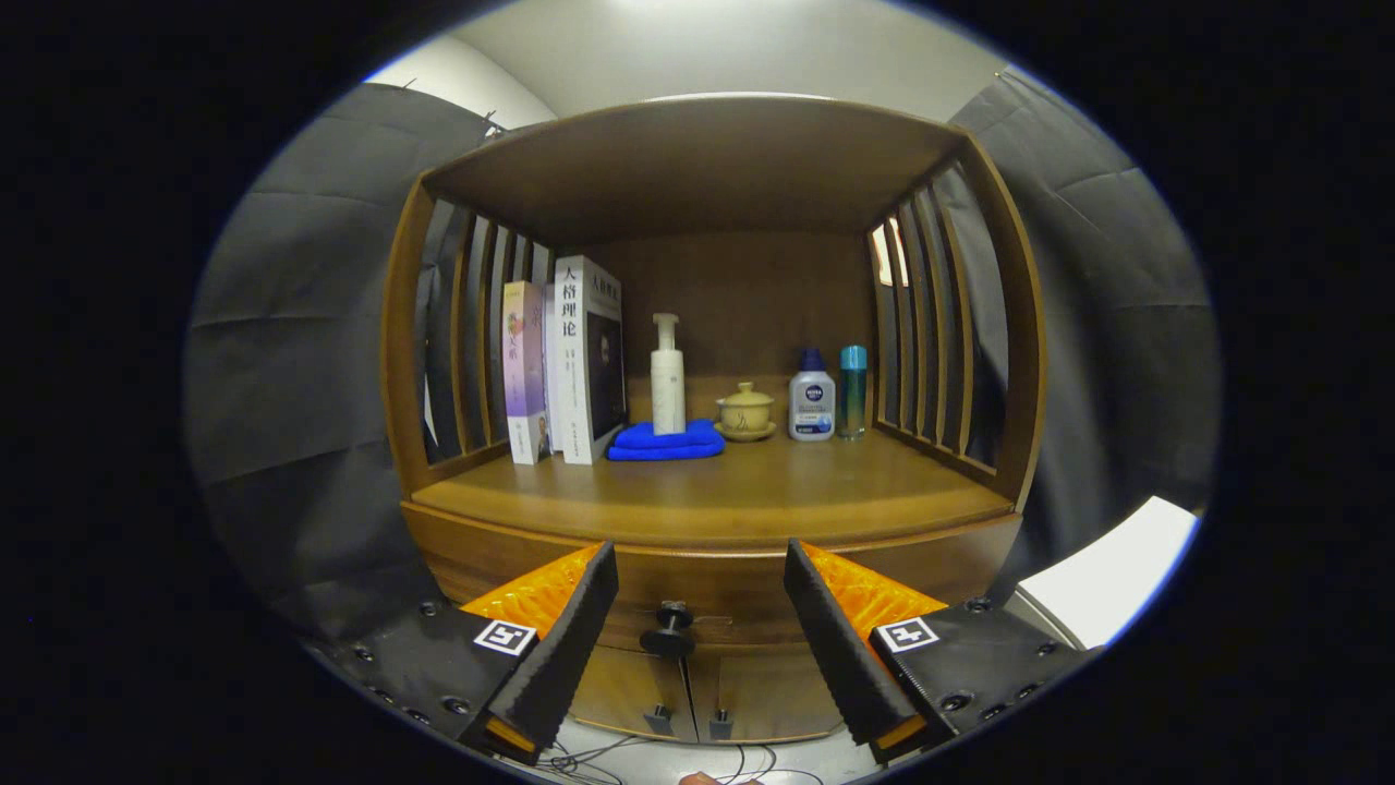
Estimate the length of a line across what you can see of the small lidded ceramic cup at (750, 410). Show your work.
Actual span ≈ 7.0 cm
Edge pixels: (718, 413), (772, 409)
Span in pixels = sqrt((772 - 718)^2 + (413 - 409)^2) = 54 px
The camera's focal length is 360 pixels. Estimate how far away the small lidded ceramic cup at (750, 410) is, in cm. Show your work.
Depth = focal length * actual span / span in pixels = 360 * 7.0 / 54 = 46.7 cm
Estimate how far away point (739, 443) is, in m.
0.456
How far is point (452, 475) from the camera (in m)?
0.296
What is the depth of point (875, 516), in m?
0.226
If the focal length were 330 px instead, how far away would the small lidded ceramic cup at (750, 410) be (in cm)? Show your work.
Depth = focal length * actual span / span in pixels = 330 * 7.0 / 54 = 42.8 cm
